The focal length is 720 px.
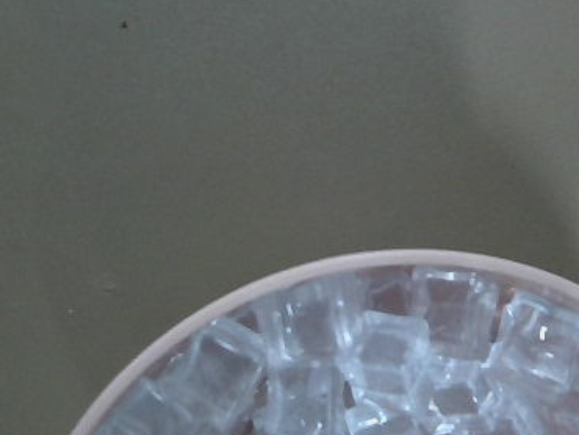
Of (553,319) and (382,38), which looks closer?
(553,319)

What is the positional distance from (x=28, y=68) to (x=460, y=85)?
154 mm

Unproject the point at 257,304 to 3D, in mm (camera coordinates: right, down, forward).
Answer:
(-8, 22, 181)

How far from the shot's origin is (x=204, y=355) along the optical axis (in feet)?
0.629

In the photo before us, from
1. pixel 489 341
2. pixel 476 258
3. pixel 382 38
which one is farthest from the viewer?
pixel 382 38

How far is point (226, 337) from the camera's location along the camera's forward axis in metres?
0.189

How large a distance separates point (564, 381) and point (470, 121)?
105mm

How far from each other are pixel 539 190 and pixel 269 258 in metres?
0.105

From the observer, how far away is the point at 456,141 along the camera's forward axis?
0.871ft

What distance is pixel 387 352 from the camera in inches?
7.92

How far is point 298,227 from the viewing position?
0.270 meters

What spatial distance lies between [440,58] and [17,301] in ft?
0.587

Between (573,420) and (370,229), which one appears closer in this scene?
(573,420)

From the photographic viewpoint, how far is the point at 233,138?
0.266 meters

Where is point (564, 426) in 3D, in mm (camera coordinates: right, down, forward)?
(85, 65, 217)

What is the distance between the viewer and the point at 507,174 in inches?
10.53

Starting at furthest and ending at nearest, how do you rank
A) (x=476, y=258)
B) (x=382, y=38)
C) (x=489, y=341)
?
(x=382, y=38), (x=489, y=341), (x=476, y=258)

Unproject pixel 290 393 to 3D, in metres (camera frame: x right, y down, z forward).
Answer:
(0.000, 0.050, 0.205)

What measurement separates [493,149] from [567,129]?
0.029 meters

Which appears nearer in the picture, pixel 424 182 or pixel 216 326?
pixel 216 326

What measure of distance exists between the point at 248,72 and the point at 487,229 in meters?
0.107

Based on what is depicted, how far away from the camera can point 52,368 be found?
0.277 m

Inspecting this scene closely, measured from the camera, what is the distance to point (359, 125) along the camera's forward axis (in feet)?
0.870
